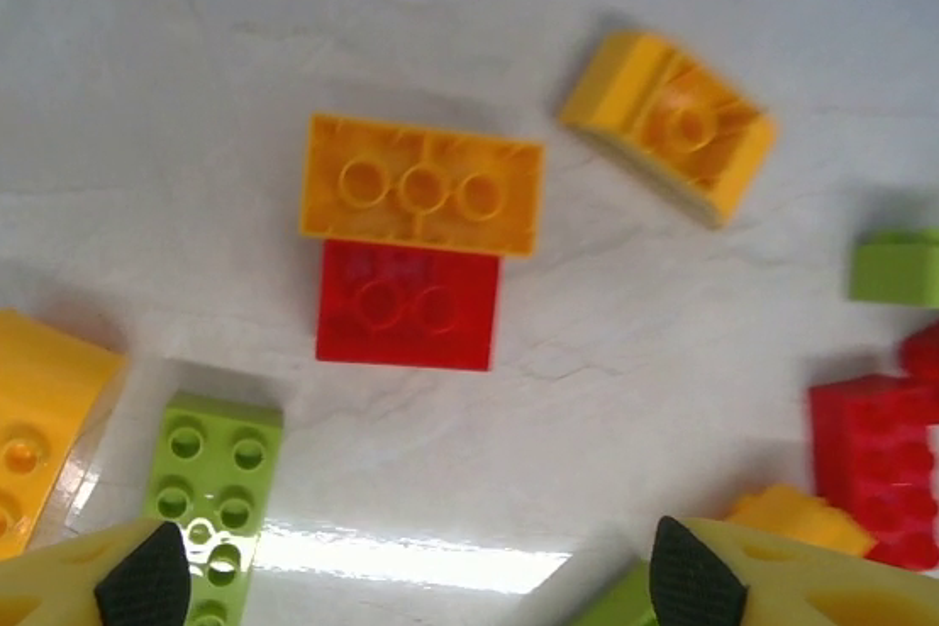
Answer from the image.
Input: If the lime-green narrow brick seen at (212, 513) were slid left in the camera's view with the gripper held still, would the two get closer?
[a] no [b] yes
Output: [a] no
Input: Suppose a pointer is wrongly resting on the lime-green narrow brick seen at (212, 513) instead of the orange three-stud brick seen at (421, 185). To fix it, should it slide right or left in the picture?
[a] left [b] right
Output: [b] right
